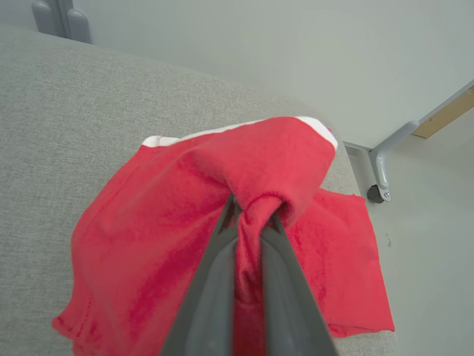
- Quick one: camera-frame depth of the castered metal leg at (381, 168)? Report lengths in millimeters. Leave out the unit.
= 818
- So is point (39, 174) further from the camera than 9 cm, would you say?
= Yes
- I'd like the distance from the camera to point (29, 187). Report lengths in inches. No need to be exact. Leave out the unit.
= 8
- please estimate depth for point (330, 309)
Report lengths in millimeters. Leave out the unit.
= 214
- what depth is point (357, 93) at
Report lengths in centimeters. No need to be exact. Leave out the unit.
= 68
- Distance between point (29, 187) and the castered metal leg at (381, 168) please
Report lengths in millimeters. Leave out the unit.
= 906
